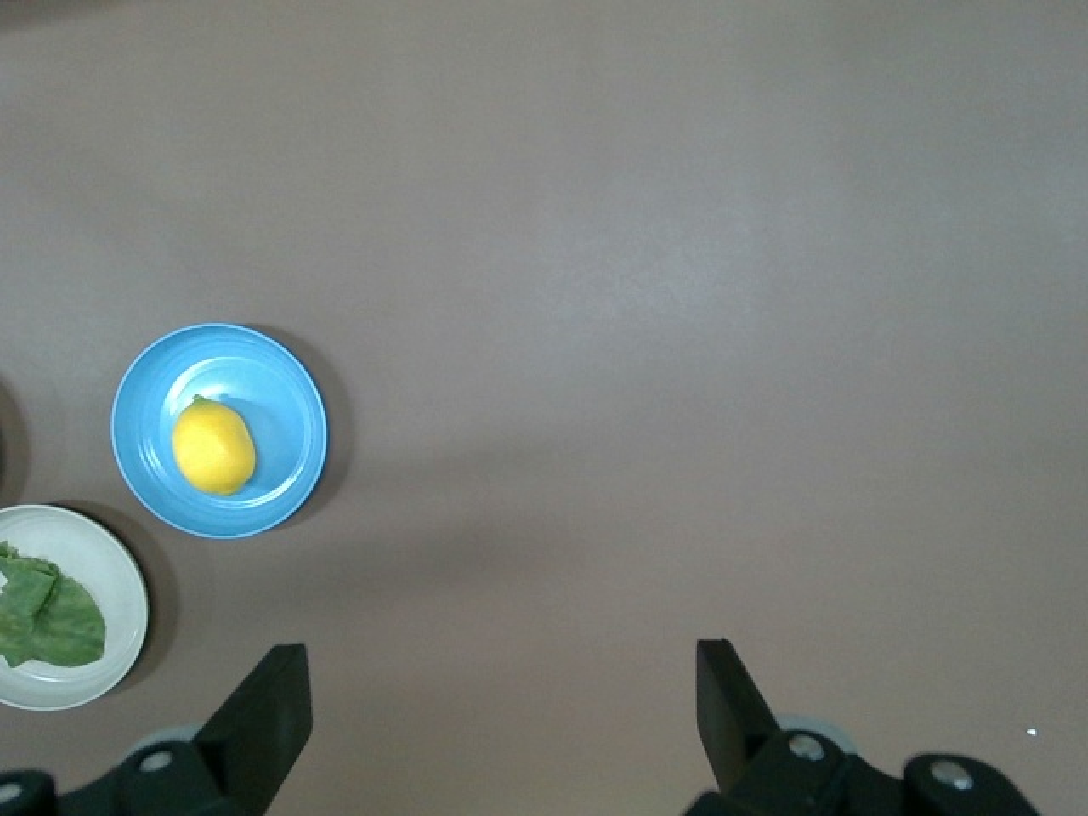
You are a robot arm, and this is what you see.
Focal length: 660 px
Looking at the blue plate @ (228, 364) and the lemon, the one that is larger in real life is the blue plate.
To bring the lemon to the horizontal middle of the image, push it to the right.
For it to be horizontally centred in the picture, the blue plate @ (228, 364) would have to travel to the right.
